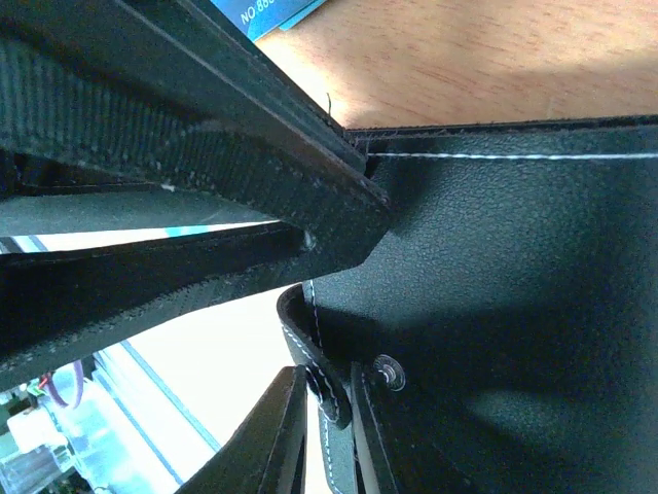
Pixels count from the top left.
<question>Which way is the teal credit card at (254, 18) from the gripper, left or right? Use a full sentence.</question>
<answer>With respect to the fingers, the teal credit card at (254, 18) is located on the left.</answer>
<question>The teal credit card at (254, 18) — how far ahead of the fingertips along the approach axis? Use a full sentence.</question>
<answer>Only counting the approach direction, the teal credit card at (254, 18) is forward of the fingertip plane by 4.8 cm.</answer>
